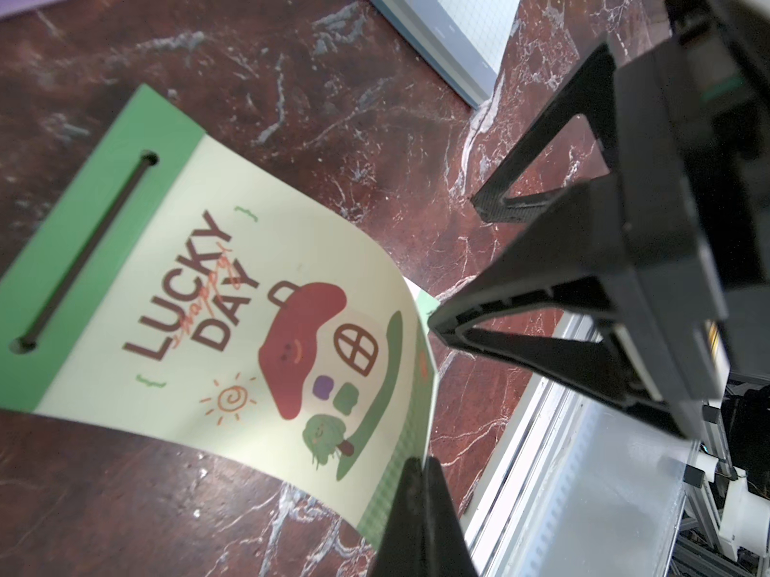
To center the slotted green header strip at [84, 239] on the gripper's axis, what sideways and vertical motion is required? The move is 9.7 centimetres left and 5.8 centimetres up.
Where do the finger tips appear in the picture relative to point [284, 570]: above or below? In the picture, the finger tips are above point [284, 570].
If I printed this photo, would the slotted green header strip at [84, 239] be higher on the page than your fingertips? Yes.
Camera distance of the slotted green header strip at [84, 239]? Its depth is about 9.3 centimetres.
